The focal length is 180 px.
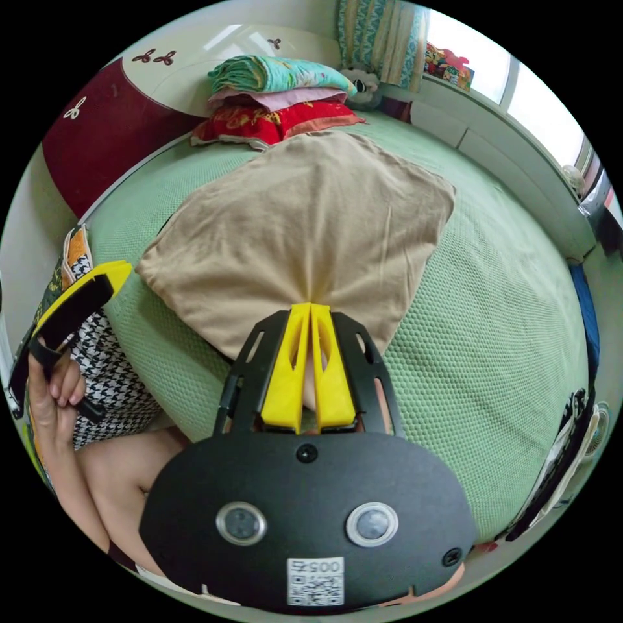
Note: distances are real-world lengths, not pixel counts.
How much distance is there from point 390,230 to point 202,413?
26.2 centimetres

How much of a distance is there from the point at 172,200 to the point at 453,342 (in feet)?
1.616

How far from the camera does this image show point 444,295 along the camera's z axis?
0.191m

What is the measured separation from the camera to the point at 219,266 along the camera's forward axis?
14.0 centimetres

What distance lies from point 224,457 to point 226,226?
0.562 ft

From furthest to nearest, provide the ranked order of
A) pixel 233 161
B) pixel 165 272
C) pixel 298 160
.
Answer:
pixel 233 161 > pixel 298 160 > pixel 165 272

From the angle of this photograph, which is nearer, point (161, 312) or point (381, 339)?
point (381, 339)

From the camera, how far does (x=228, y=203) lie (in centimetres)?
14.9

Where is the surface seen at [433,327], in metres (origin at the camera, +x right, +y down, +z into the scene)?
(0.132, 0.013, 0.177)

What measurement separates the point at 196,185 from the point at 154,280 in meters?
0.255

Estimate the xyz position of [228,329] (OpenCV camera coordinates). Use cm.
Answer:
(-6.9, 1.1, 13.7)

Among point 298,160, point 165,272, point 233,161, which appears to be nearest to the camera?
point 165,272

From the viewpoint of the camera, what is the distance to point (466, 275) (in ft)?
0.672

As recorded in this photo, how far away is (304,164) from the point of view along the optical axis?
0.157m

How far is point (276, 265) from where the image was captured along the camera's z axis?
0.146 metres

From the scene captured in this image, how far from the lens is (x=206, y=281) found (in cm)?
13.9

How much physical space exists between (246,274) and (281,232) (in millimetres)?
47

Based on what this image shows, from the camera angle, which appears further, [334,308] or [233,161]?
[233,161]

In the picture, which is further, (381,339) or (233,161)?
(233,161)

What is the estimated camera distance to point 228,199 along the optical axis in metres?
0.150

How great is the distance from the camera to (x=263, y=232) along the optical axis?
0.144 meters

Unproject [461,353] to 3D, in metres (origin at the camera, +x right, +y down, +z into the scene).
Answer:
(0.172, 0.043, 0.168)

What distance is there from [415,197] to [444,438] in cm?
26.3
